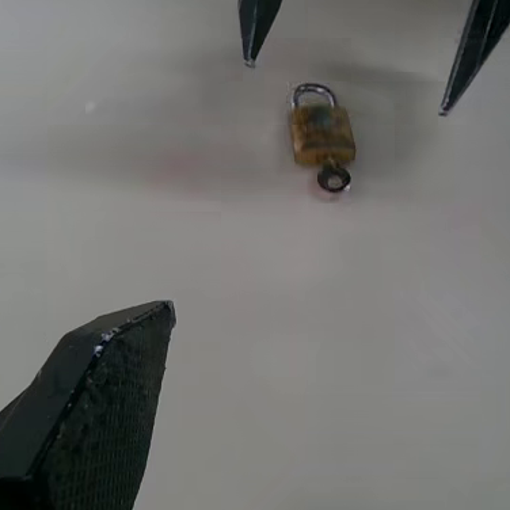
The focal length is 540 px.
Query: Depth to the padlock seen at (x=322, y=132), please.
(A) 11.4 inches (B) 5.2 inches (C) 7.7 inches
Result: C
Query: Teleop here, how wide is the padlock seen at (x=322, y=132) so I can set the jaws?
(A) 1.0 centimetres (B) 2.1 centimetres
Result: B
